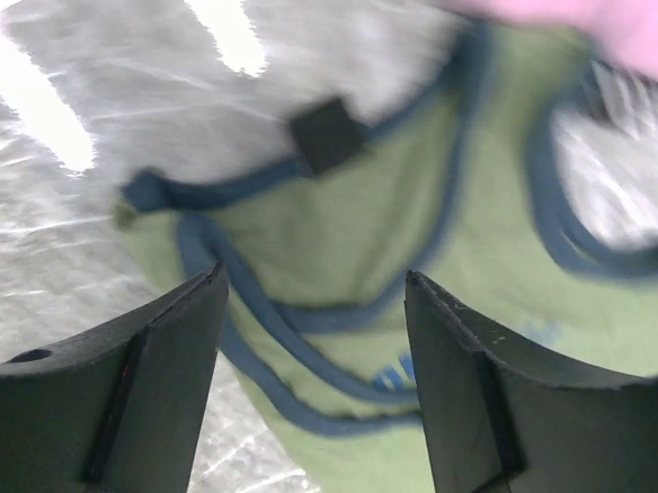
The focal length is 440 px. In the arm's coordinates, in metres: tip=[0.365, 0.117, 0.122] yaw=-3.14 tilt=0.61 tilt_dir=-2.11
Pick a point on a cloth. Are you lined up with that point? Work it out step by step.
Cloth: at (631, 0)
Where the gripper would land if it went straight down: (258, 191)
Gap right in the image ~ 0.174 m
Gap up in the image ~ 0.098 m
Image right, in the arm's axes = (cos(yaw), sin(yaw)) = (cos(-3.14), sin(-3.14)) = (-1.000, -0.002)
Image up, in the arm's axes = (-sin(yaw), cos(yaw)) = (0.002, -1.000)
Move = gap right * image right + gap up * image up = 0.174 * (-1.000, -0.002) + 0.098 * (0.002, -1.000) = (-0.174, -0.098) m
New position = tip + move = (0.365, 0.117) + (-0.174, -0.098) = (0.191, 0.019) m
Distance to move = sqrt((-0.174)**2 + (-0.098)**2) = 0.200 m
Lined up (within 0.02 m)? 0.200 >= 0.02, so no
